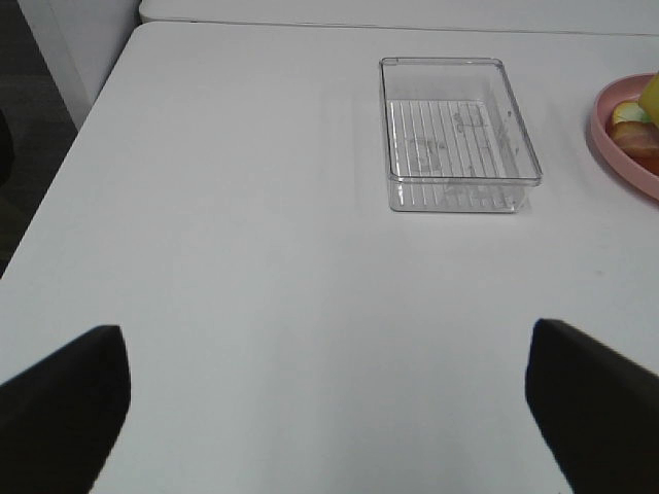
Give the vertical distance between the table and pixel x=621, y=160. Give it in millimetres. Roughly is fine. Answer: Relative to the table, the height of pixel x=621, y=160 is 26 millimeters.
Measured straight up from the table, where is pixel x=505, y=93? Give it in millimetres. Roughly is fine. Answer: Relative to the table, the height of pixel x=505, y=93 is 45 millimeters.
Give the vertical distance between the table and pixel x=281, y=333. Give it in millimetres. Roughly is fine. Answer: Relative to the table, the height of pixel x=281, y=333 is 0 millimeters.
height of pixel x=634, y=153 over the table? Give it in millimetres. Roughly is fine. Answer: Measured up from the table, pixel x=634, y=153 is at 24 millimeters.
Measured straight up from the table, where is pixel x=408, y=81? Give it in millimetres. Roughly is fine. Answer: Relative to the table, the height of pixel x=408, y=81 is 22 millimeters.
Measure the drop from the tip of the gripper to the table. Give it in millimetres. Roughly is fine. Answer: To bring its tips level with the table, the hand must descend 243 millimeters.
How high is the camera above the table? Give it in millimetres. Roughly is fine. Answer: The camera is 356 millimeters above the table.
